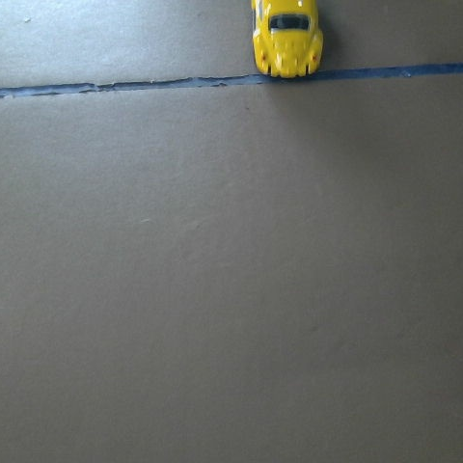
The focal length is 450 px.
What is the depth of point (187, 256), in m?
0.236
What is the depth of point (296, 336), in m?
0.212
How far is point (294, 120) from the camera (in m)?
0.283
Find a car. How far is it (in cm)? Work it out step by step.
Pixel: (286, 38)
Opposite edges: (253, 39), (322, 39)
Size in the image = 322 - 253 = 69 px
Physical size ≈ 4.6 cm
Distance = focal length · physical size / size in the image = 450 · 4.6 / 69 = 30.0 cm
